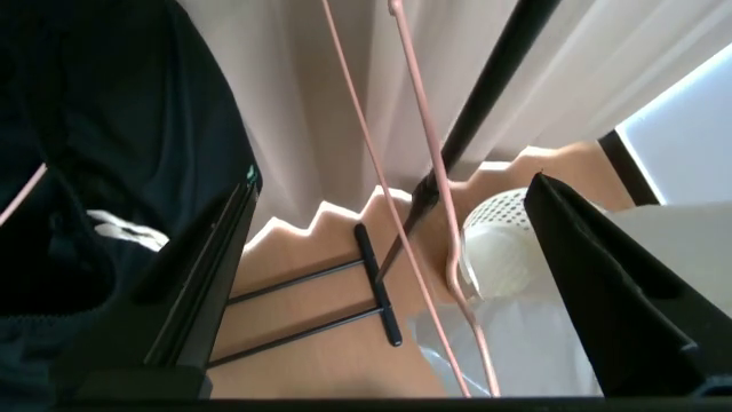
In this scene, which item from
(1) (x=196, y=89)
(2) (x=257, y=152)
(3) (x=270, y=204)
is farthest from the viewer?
(3) (x=270, y=204)

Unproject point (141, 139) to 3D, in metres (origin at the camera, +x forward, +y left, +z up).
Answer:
(0.324, 0.195, 0.058)

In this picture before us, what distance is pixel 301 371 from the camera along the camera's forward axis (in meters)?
1.119

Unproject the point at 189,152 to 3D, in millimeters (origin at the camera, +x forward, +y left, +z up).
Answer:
(384, 181, 54)

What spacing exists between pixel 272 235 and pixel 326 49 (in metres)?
0.817

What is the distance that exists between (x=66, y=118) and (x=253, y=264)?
1010 millimetres

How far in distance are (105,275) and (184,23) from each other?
0.224 m

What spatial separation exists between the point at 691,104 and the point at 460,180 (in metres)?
0.707

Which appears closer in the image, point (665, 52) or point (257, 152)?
point (257, 152)

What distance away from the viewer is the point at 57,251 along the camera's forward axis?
27.2cm

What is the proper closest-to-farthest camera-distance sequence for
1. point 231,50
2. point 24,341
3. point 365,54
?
point 24,341 → point 231,50 → point 365,54

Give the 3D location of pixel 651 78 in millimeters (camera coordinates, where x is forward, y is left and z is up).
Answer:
(1026, -795, 352)

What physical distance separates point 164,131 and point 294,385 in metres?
0.970

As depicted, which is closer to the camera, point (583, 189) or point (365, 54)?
point (365, 54)

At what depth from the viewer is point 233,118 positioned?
0.465 metres

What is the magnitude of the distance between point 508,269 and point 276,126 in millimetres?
928

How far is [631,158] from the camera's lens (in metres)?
1.349

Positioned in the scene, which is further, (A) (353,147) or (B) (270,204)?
(B) (270,204)

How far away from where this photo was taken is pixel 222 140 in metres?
0.448

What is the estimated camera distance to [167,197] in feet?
1.219

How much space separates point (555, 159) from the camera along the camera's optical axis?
1435mm

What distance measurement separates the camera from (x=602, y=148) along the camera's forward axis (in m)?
1.458

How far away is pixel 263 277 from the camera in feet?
3.973
